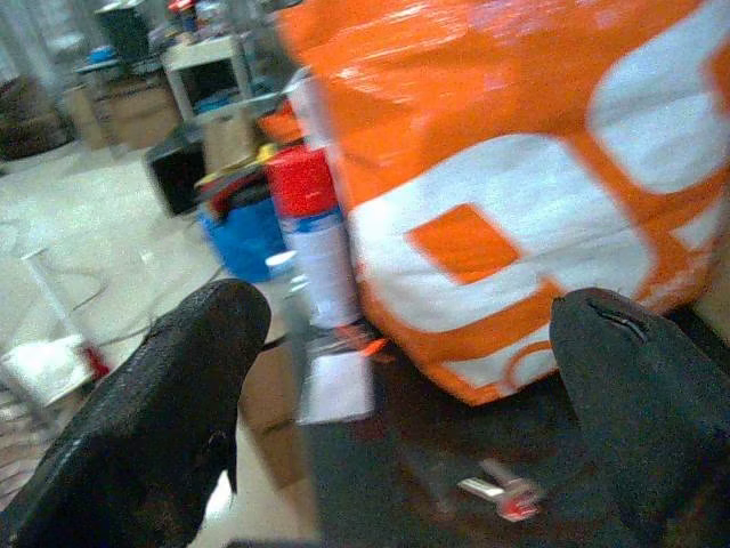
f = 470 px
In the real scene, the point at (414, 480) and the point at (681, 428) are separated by 30.7 cm, point to point.
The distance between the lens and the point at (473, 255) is 31.5 cm.
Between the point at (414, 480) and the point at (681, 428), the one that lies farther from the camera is the point at (414, 480).
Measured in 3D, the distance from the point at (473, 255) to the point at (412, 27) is 14.4 cm.
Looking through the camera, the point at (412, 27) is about 25.9 cm away.
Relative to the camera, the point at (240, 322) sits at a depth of 9.0 cm.
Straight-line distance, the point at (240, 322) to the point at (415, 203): 22.5 cm.
